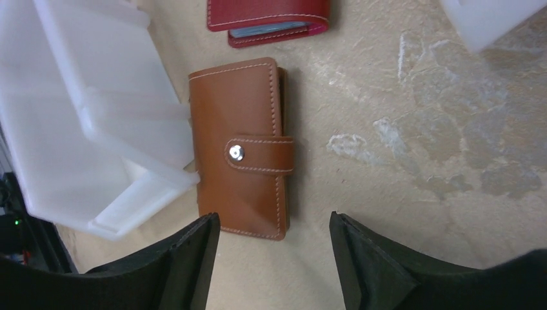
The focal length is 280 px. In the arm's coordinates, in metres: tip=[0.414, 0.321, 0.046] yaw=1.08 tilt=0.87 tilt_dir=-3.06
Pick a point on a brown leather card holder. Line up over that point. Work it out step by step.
Brown leather card holder: pixel (244, 150)
Going straight down, the gripper lands at: (288, 202)
Gap right in the image ≈ -0.024 m
Gap up in the image ≈ 0.029 m
Image right, in the arm's axes = (cos(yaw), sin(yaw)) = (cos(1.08), sin(1.08)) = (0.471, 0.882)
Image up, in the arm's axes = (-sin(yaw), cos(yaw)) = (-0.882, 0.471)
Move = gap right × image right + gap up × image up = -0.024 × (0.471, 0.882) + 0.029 × (-0.882, 0.471) = (-0.037, -0.008) m
Target = tip + move = (0.414, 0.321) + (-0.037, -0.008) = (0.377, 0.313) m
Length of the move = √((-0.037)² + (-0.008)²) = 0.038 m
Lined up before the move (within 0.02 m)? 0.038 ≥ 0.02, so no
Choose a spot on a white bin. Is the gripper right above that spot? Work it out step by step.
White bin: pixel (93, 114)
Going straight down, the gripper lands at: (288, 202)
Gap right in the image ≈ -0.085 m
Gap up in the image ≈ 0.049 m
Image right, in the arm's axes = (cos(yaw), sin(yaw)) = (cos(1.08), sin(1.08)) = (0.471, 0.882)
Image up, in the arm's axes = (-sin(yaw), cos(yaw)) = (-0.882, 0.471)
Move = gap right × image right + gap up × image up = -0.085 × (0.471, 0.882) + 0.049 × (-0.882, 0.471) = (-0.083, -0.052) m
Target = tip + move = (0.414, 0.321) + (-0.083, -0.052) = (0.331, 0.269) m
Length of the move = √((-0.083)² + (-0.052)²) = 0.098 m
Lined up (within 0.02 m)? 0.098 ≥ 0.02, so no
